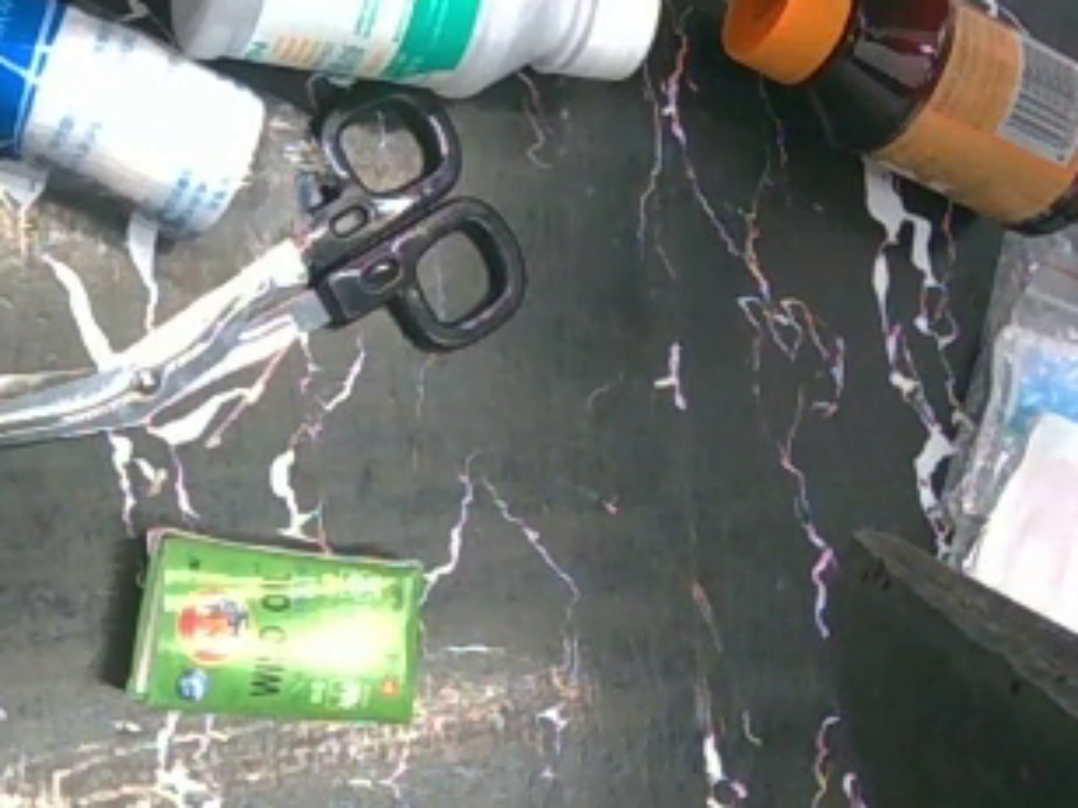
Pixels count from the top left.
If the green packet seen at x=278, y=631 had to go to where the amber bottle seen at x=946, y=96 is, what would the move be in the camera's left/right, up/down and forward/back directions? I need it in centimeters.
Right by 15.1 centimetres, up by 11.6 centimetres, forward by 4.6 centimetres
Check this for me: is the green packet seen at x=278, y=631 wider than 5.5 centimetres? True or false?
False
